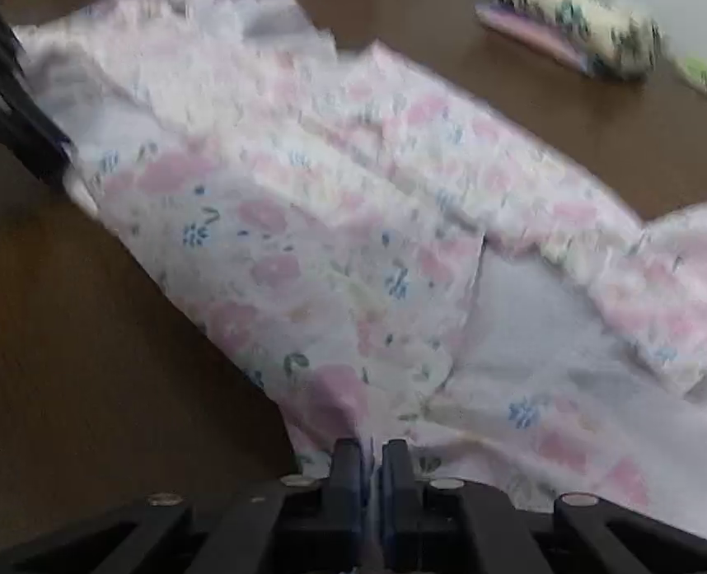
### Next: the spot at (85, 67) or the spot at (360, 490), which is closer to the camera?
The spot at (360, 490).

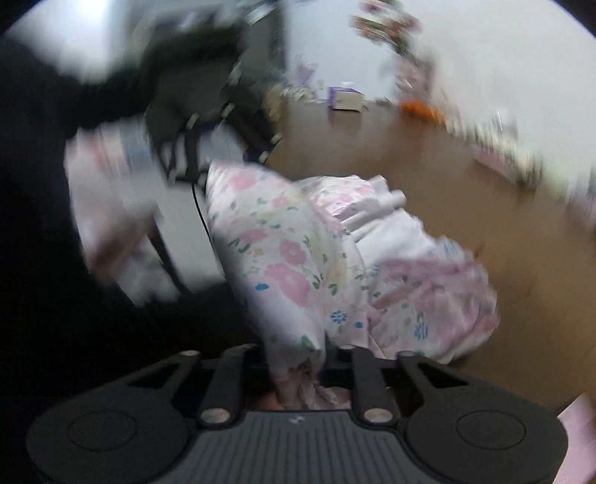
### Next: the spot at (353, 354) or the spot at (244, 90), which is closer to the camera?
The spot at (353, 354).

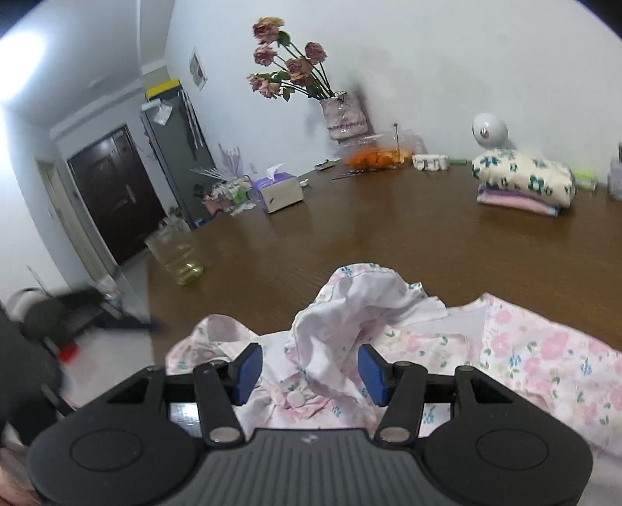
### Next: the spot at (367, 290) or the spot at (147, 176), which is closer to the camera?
The spot at (367, 290).

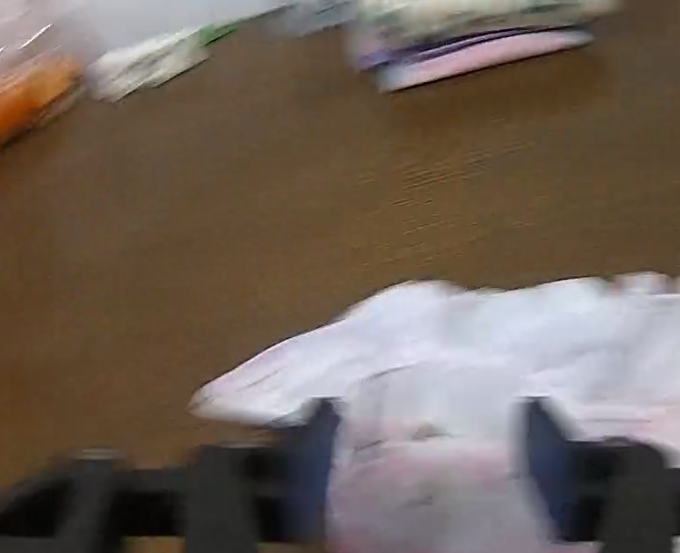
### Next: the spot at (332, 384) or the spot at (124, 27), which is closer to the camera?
The spot at (332, 384).

